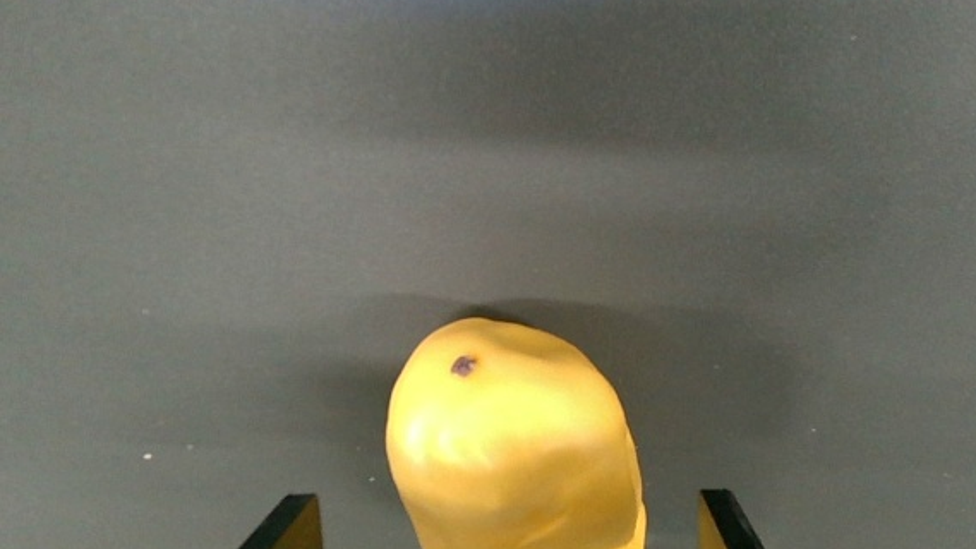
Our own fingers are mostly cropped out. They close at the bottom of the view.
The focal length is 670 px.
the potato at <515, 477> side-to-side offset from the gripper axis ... right: 0.2 cm
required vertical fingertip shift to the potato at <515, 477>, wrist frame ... up: 2.4 cm
